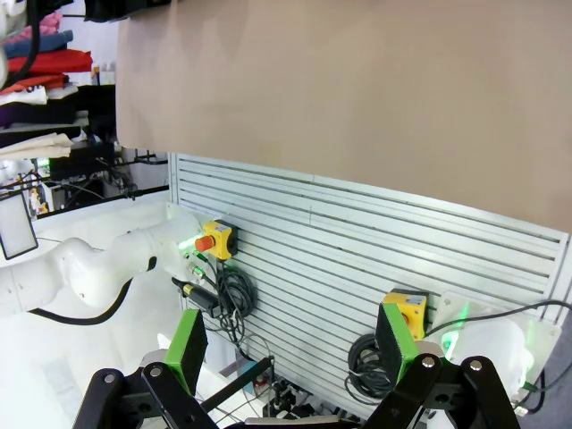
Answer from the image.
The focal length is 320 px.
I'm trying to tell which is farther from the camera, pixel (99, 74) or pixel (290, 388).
pixel (99, 74)
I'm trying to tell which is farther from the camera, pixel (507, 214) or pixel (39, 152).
pixel (39, 152)
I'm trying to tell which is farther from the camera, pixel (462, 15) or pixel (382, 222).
pixel (382, 222)
